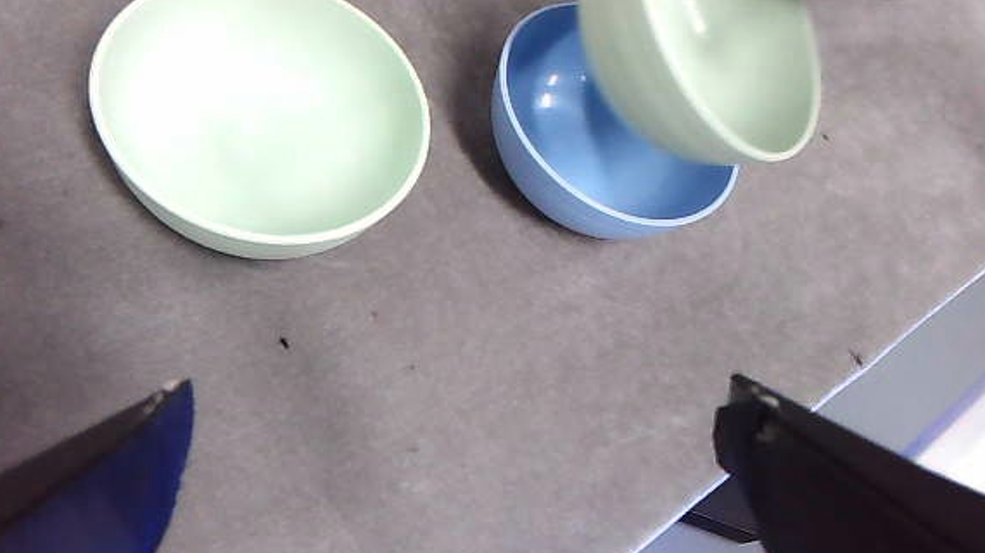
How far does the arm still need to advance before the fingertips are even with the green bowl @ <261, 111>?
A: 43.7 cm
B: 26.3 cm
Answer:
B
Is the closest approach of the TCP's axis to the green bowl @ <261, 111> within 4.7 cm?
A: Yes
B: No
Answer:
B
Along the approach direction, how far is the blue bowl @ <610, 185> past the fingertips?
A: 46.3 cm
B: 20.3 cm
C: 30.6 cm
Answer:
C
teleop check: sideways distance from claw to the blue bowl @ <610, 185>?
A: 8.4 cm left
B: 8.4 cm right
Answer:
B
